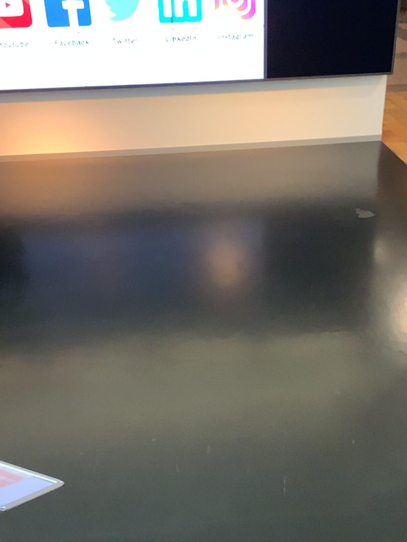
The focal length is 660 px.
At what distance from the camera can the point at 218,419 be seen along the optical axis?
12.5 ft

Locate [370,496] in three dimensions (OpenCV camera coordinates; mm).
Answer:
(835, 1128, 3256)

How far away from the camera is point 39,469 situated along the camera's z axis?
11.4 ft

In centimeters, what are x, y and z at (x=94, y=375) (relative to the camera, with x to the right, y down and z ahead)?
(-69, 67, 421)

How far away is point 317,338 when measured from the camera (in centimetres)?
447

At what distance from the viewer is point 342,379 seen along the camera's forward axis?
4.09m

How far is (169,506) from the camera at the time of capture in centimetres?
327

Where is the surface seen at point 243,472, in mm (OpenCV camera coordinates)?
(211, 1054, 3446)

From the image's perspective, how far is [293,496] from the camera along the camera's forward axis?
129 inches

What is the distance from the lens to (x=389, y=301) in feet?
15.9

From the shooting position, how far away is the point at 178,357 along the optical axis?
4351 mm

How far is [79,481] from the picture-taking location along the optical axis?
3.43 metres
